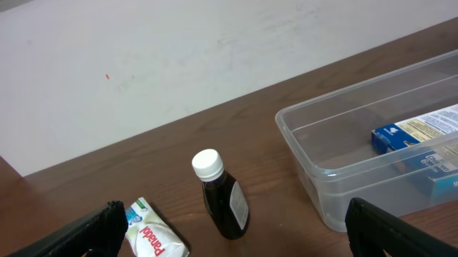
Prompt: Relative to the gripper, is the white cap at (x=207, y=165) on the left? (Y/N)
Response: Y

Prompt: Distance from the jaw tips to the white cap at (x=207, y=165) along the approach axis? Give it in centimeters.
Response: Something like 12.3 centimeters.

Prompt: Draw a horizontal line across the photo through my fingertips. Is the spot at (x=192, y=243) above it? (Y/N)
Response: N.

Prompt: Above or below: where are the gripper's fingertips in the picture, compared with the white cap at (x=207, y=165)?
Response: The gripper's fingertips appear below the white cap at (x=207, y=165) in the picture.

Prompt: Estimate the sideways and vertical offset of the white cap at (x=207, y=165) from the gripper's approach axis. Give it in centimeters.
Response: Shift 2.2 centimeters left and 6.4 centimeters down.

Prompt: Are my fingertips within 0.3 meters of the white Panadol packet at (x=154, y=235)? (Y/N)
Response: Y

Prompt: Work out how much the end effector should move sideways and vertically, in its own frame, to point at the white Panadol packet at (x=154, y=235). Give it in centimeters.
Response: You'd move 9.1 centimeters left and 16.7 centimeters down.

